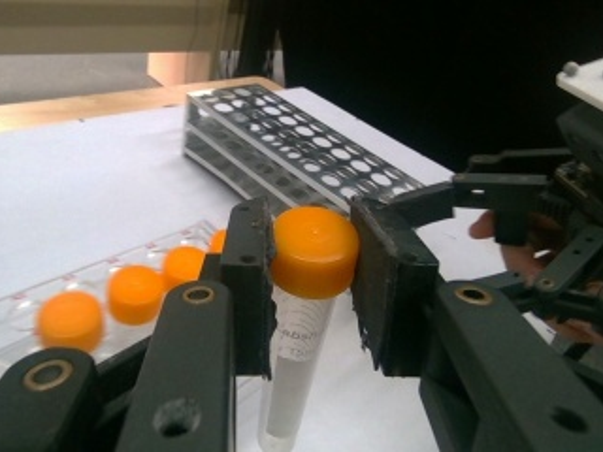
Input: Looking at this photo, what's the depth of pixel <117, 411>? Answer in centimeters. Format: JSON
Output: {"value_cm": 6}
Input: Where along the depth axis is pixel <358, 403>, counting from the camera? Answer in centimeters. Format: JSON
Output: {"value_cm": 27}
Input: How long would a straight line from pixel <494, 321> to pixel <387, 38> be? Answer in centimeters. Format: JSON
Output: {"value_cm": 135}
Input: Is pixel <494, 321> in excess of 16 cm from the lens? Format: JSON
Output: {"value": false}
